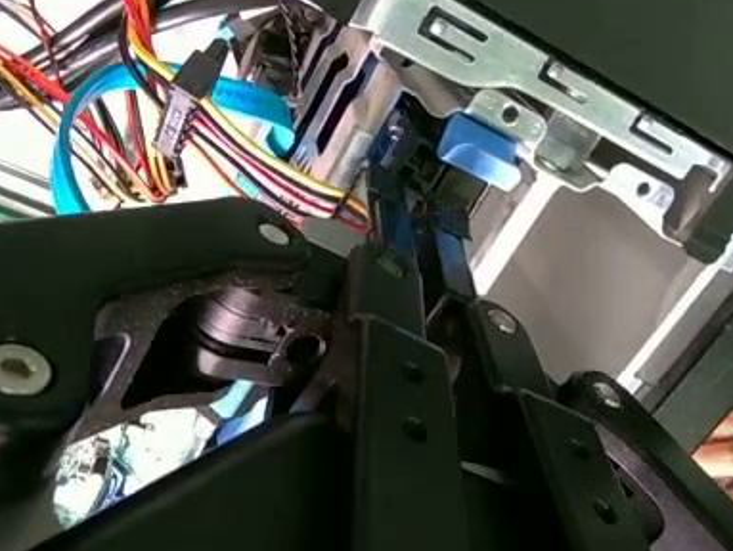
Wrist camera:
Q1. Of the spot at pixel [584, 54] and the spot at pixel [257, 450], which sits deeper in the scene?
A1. I'd go with the spot at pixel [584, 54].

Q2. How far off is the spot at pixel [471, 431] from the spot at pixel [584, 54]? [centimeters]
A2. About 6.9cm apart.

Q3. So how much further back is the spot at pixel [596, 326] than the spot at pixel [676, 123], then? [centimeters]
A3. Around 6.5cm, I think.

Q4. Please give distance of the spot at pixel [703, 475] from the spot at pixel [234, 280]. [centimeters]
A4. Looks like 7.3cm.

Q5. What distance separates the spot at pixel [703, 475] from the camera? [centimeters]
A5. 11.0cm, roughly.

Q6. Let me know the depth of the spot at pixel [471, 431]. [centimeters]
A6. Roughly 10.9cm.

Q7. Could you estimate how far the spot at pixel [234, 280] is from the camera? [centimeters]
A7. It's 10.2cm away.

